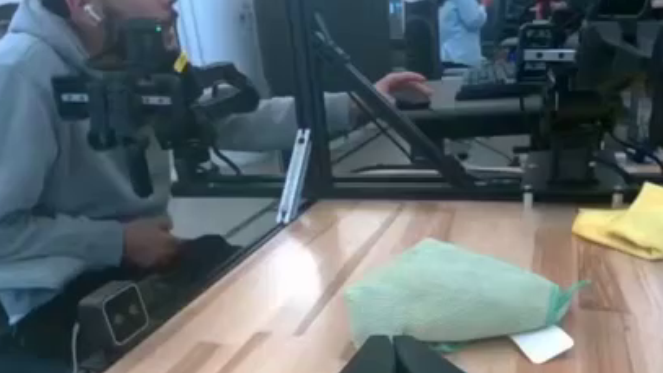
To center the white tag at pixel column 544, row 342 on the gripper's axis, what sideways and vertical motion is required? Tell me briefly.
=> Go 14.5 cm to the right and 14.2 cm down.
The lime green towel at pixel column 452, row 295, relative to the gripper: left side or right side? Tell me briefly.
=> right
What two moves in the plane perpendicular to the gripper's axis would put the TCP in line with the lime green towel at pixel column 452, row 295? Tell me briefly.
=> You'd move 7.5 cm to the right and 11.1 cm down.
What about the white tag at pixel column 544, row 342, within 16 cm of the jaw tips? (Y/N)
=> N
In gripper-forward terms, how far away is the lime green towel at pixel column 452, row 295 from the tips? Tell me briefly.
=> Estimated 27.7 cm.
